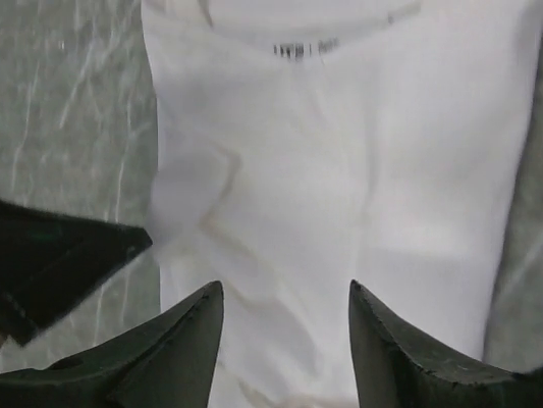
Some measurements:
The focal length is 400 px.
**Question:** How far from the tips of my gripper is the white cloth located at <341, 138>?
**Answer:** Around 13 cm, I'd say.

